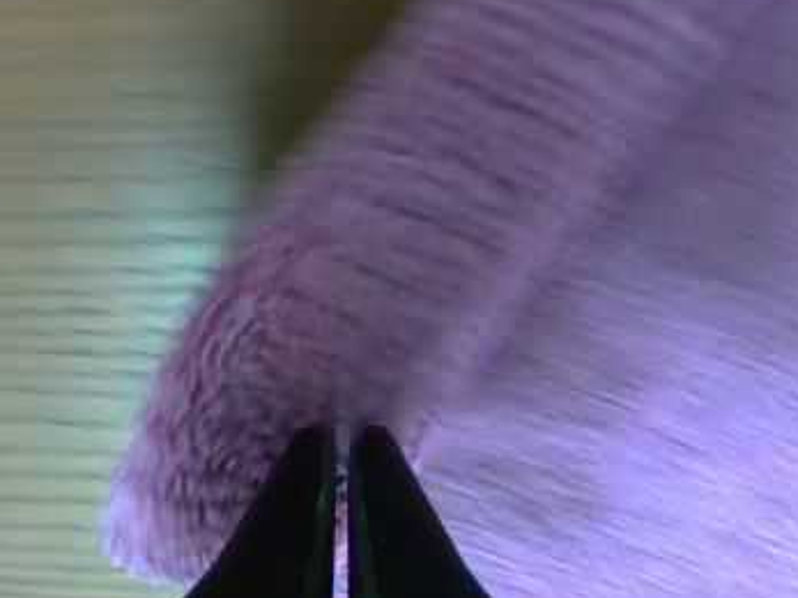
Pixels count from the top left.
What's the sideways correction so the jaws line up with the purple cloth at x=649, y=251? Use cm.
4.0 to the right

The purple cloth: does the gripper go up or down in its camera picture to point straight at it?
up

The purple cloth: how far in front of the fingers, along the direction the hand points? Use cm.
1.1

